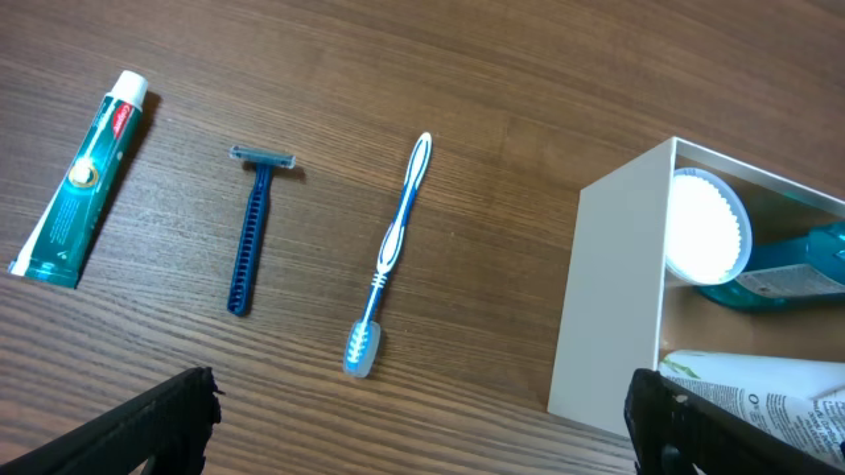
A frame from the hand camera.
The forward offset of the teal toothpaste tube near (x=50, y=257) from the gripper's fingertips along the gripper's pointing direction is 6.1 inches.
The TCP, moving up or down in the tool frame to center on the white cap near (x=130, y=86), needs to go 1.6 inches up.
To be level with the white cap near (x=130, y=86), the gripper must still advance 8.9 inches.
Along the tool axis, the blue-white toothbrush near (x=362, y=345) sits beyond the tool tip by 5.7 inches.
The sideways correction needed to align the end effector with the blue-white toothbrush is 1.5 inches left.
The left-right offset of the white cap near (x=130, y=86) with respect to the end effector is 7.6 inches left.
Measured left/right from the fingertips, the teal toothpaste tube sits 8.9 inches left.
